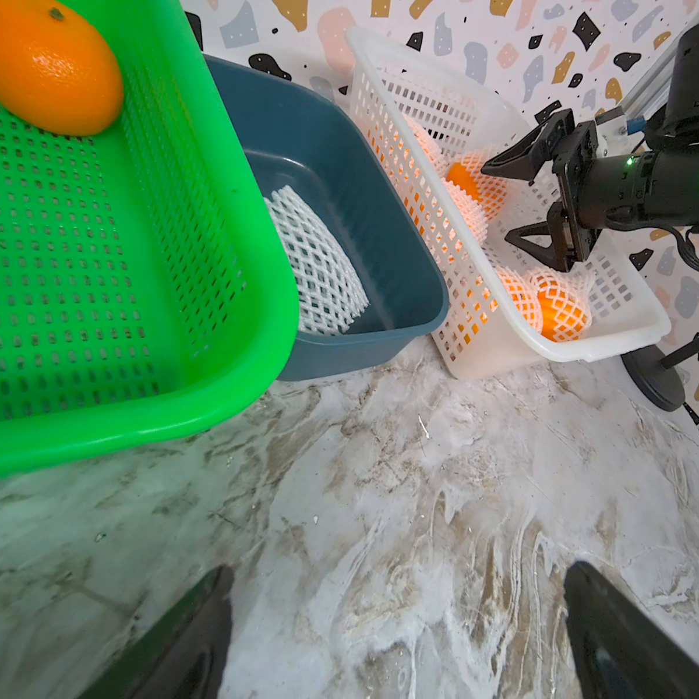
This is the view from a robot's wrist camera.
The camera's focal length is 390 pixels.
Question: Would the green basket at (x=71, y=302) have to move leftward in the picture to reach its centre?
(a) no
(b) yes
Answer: a

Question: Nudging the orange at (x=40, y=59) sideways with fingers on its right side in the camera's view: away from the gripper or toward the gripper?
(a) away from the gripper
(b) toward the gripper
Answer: a

